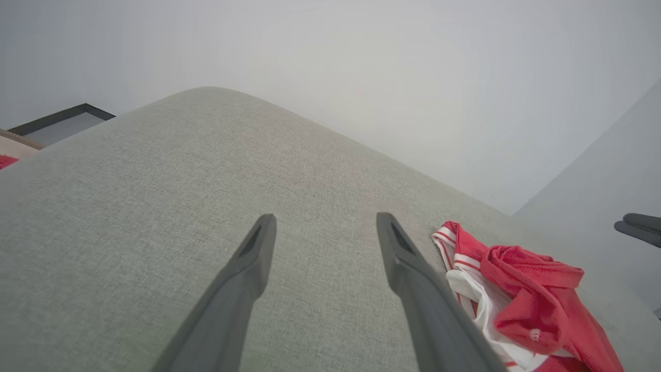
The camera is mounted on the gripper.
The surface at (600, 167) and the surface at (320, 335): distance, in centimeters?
100.0 centimeters
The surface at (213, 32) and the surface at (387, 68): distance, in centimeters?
45.1 centimeters
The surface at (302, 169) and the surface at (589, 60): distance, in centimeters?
70.7 centimeters
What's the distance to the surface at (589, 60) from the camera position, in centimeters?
53.2 centimeters
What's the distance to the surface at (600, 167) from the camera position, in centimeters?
72.5 centimeters
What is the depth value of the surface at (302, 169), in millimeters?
334 millimeters
